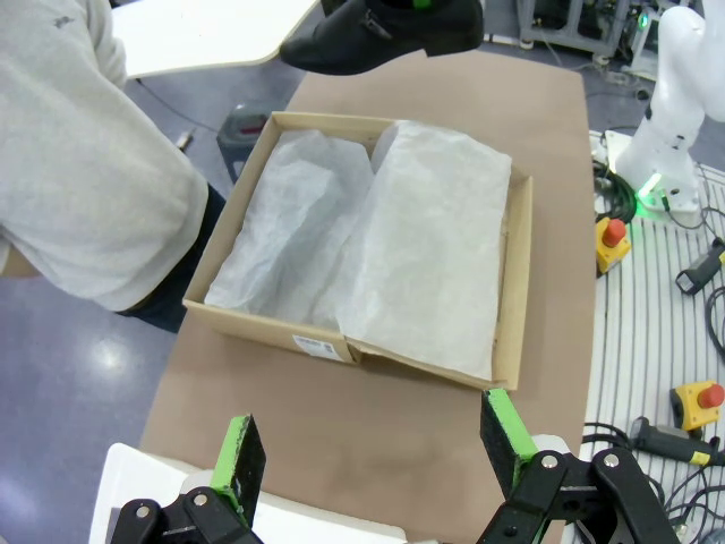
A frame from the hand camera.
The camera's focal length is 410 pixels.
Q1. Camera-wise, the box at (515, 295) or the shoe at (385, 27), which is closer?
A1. The closer one is the shoe.

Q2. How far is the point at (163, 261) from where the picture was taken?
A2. The camera is 0.641 m from the point at (163, 261).

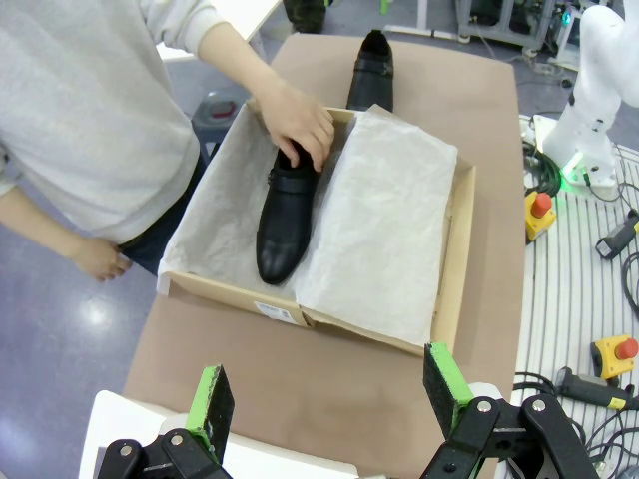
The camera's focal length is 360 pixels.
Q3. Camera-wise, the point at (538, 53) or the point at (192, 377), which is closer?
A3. The closer one is the point at (192, 377).

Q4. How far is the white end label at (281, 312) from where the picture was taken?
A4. The camera is 0.499 m from the white end label at (281, 312).

